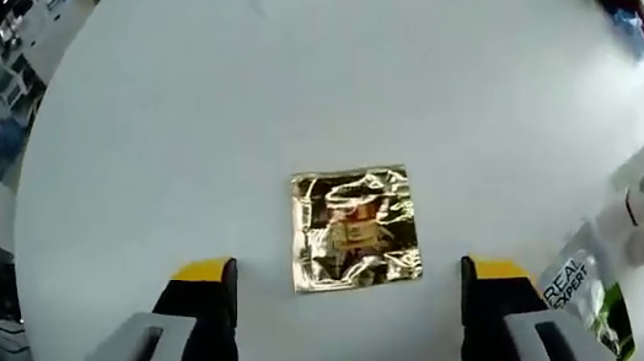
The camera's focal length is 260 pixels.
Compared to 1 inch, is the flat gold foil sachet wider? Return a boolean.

True

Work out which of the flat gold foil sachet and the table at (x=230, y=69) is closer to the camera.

The flat gold foil sachet.

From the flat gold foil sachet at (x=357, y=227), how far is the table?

6.1 inches.

